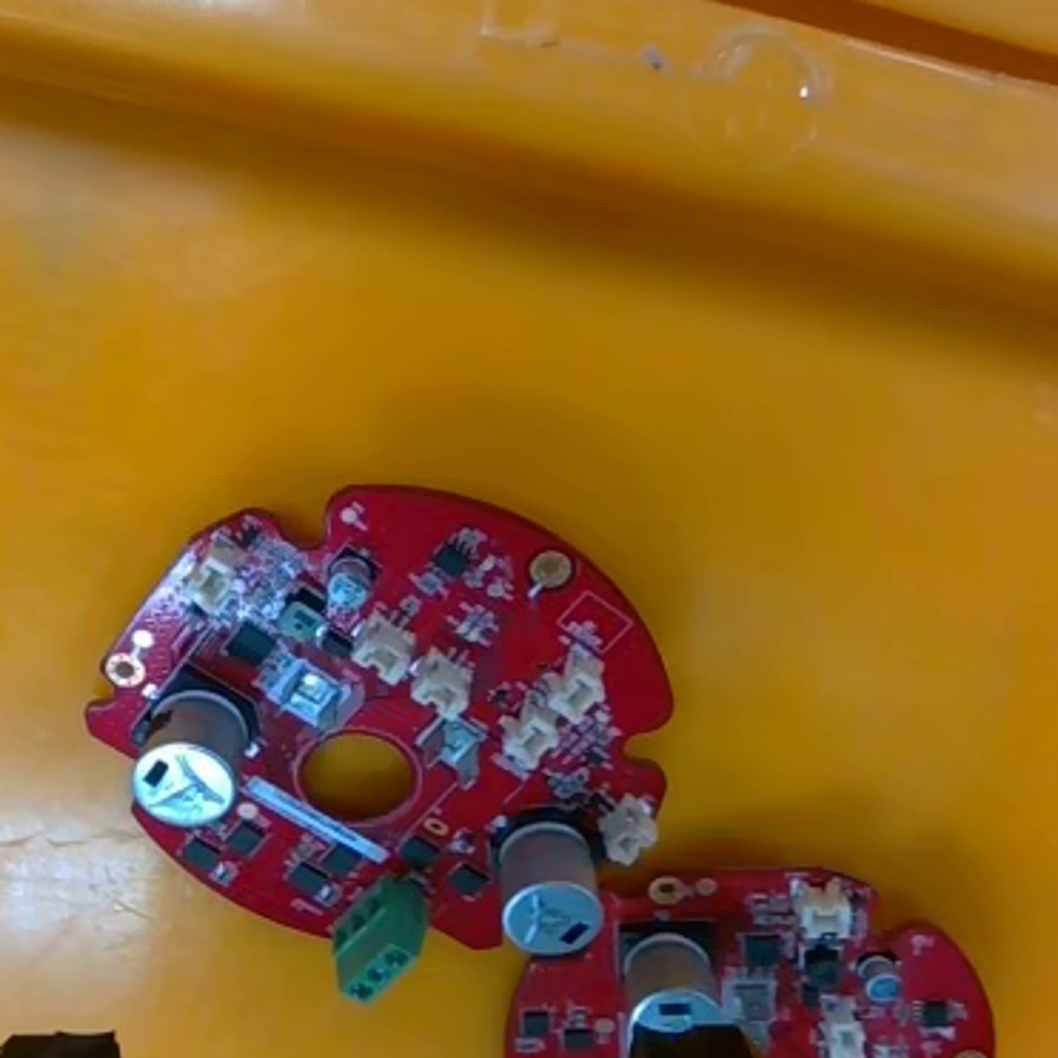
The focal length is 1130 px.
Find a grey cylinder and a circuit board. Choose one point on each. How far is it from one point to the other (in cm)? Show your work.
Grey cylinder: at (546, 885), depth ≈ 18.0 cm
Circuit board: at (497, 668), depth ≈ 18.0 cm
Gap across the image ≈ 3.6 cm
Depth gap = 18.0 - 18.0 = 0.0 cm
Total distance = sqrt(gap across the image^2 + depth gap^2) = sqrt(3.6^2 + 0.0^2) = 3.6 cm
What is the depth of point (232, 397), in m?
0.17
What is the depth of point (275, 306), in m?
0.17
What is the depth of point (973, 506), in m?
0.19
